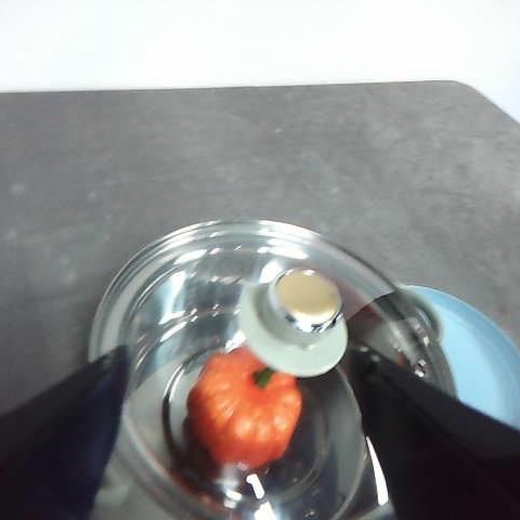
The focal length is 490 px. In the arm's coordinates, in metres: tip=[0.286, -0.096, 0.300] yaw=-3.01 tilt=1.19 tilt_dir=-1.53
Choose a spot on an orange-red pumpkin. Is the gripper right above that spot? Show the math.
Orange-red pumpkin: pixel (243, 406)
Spot straight below the gripper: below the image
Offset right in the image ≈ 0.039 m
Offset up in the image ≈ 0.097 m
Image right, in the arm's axes = (cos(yaw), sin(yaw)) = (cos(-3.01), sin(-3.01)) = (-0.991, -0.131)
Image up, in the arm's axes = (-sin(yaw), cos(yaw)) = (0.131, -0.991)
Move = offset right × image right + offset up × image up = 0.039 × (-0.991, -0.131) + 0.097 × (0.131, -0.991) = (-0.026, -0.101) m
Goal = tip + move = (0.286, -0.096) + (-0.026, -0.101) = (0.260, -0.197) m
Length of the move = √((-0.026)² + (-0.101)²) = 0.104 m
Lined up (within 0.02 m)? 0.104 ≥ 0.02, so no
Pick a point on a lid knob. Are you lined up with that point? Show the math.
Lid knob: pixel (296, 319)
Spot straight below the gripper: below the image
Offset right in the image ≈ 0.052 m
Offset up in the image ≈ 0.101 m
Image right, in the arm's axes = (cos(yaw), sin(yaw)) = (cos(-3.01), sin(-3.01)) = (-0.991, -0.131)
Image up, in the arm's axes = (-sin(yaw), cos(yaw)) = (0.131, -0.991)
Move = offset right × image right + offset up × image up = 0.052 × (-0.991, -0.131) + 0.101 × (0.131, -0.991) = (-0.038, -0.107) m
Goal = tip + move = (0.286, -0.096) + (-0.038, -0.107) = (0.248, -0.203) m
Length of the move = √((-0.038)² + (-0.107)²) = 0.114 m
Lined up (within 0.02 m)? 0.114 ≥ 0.02, so no
